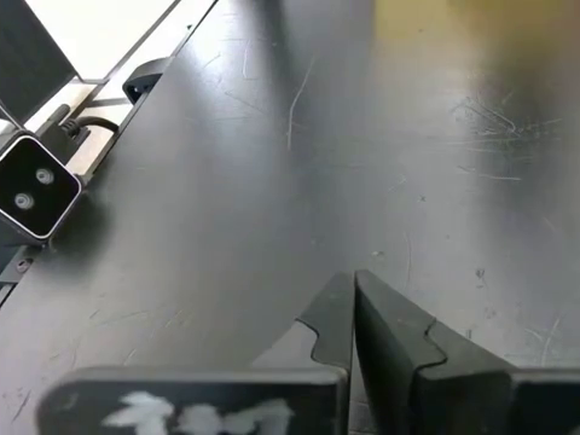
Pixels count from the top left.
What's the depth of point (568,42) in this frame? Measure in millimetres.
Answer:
220 millimetres
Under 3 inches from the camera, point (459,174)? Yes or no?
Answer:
No
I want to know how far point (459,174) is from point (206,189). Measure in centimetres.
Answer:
13.1 centimetres
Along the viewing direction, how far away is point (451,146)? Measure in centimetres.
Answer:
19.2 centimetres
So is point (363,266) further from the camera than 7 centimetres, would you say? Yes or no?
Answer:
Yes
